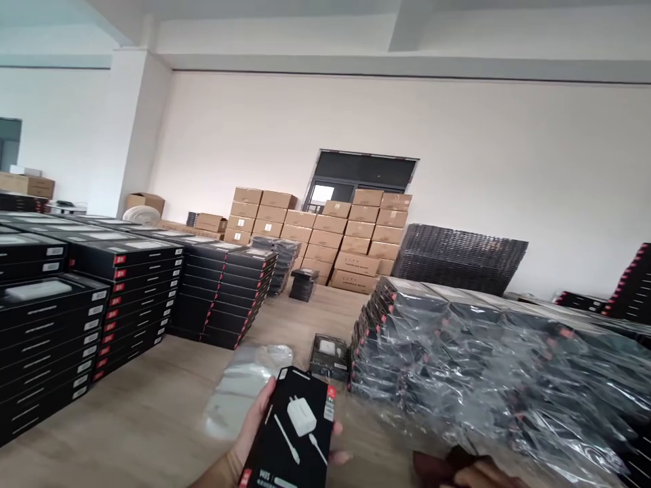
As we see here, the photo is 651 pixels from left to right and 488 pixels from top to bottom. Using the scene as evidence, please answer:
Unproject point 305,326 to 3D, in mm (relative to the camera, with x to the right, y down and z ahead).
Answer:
(-75, 381, 760)

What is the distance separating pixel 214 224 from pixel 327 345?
9.832 feet

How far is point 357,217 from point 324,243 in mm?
523

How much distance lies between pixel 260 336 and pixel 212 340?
141 mm

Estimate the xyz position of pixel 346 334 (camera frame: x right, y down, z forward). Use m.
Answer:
(0.067, 0.414, 0.783)

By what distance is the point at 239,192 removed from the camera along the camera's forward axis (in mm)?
2463

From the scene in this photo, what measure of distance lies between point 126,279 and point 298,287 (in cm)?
72.7

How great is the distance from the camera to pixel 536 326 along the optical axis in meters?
0.480

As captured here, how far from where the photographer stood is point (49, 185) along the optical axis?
114.02 inches

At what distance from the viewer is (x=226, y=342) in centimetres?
55.0

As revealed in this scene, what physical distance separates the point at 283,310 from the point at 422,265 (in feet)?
6.597

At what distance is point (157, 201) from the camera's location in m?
2.931

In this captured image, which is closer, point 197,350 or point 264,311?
point 197,350

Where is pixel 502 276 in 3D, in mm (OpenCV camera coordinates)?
(1794, 434, 2558)

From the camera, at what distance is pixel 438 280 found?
240.0 cm

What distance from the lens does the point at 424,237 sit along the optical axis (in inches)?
104.17

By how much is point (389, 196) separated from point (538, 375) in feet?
7.090

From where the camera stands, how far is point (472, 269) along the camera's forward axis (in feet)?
8.205

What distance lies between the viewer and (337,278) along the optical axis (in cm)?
220.1

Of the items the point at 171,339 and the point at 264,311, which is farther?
the point at 264,311
